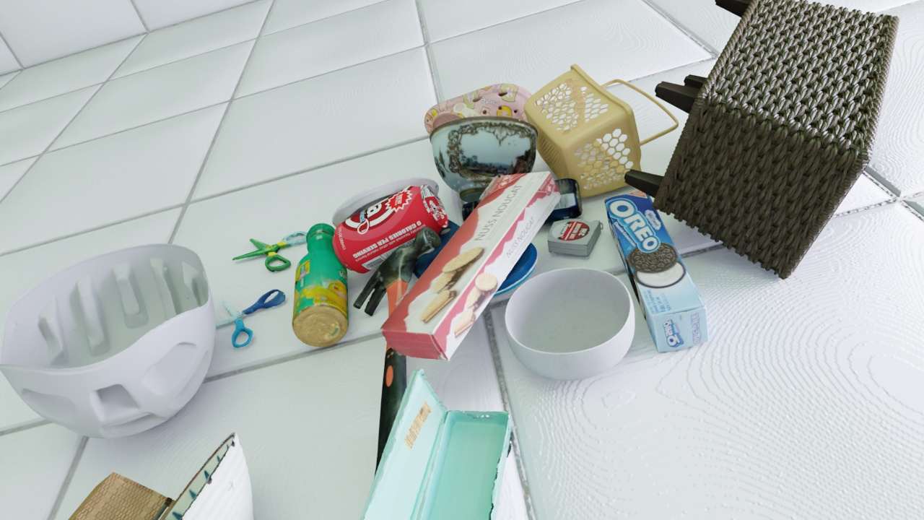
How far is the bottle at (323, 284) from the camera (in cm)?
87.6
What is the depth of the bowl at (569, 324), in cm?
69.1
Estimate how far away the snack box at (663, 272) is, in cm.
74.9
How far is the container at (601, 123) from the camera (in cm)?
94.9
